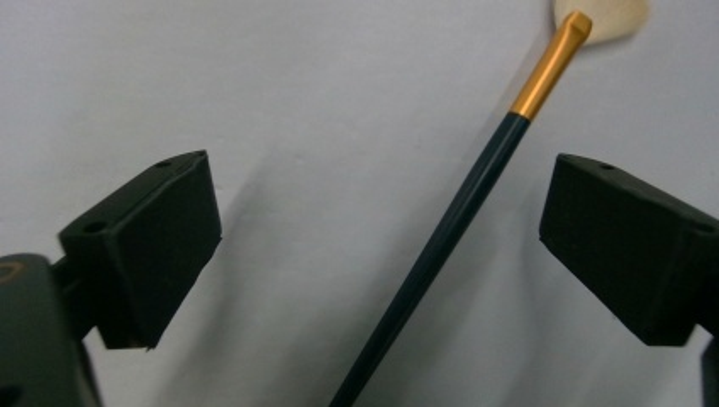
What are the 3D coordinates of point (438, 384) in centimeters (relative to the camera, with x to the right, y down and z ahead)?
(2.4, 5.3, 10.7)

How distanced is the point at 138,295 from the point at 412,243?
0.072m

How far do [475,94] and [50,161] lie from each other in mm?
131

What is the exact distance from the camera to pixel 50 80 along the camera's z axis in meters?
0.111

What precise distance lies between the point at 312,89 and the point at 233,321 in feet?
0.240

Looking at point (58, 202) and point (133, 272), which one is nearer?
point (133, 272)

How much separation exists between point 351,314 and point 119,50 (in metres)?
0.107

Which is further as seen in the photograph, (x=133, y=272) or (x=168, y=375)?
(x=168, y=375)

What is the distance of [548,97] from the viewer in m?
0.112

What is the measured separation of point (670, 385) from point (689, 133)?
0.249 ft

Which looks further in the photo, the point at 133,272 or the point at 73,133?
the point at 73,133

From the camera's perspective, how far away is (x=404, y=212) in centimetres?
11.0

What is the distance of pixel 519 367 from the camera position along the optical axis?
10.7 centimetres

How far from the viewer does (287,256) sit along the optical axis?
109 mm

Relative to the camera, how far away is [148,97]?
0.365ft

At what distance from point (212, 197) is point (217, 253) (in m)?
0.029

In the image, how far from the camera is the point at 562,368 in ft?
0.352

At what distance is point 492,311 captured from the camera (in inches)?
4.26

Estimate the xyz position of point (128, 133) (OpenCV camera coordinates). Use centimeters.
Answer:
(-7.0, -2.1, 11.1)

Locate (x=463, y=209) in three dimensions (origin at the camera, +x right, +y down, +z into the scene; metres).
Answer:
(0.031, 0.002, 0.109)

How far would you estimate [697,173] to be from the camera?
0.111m
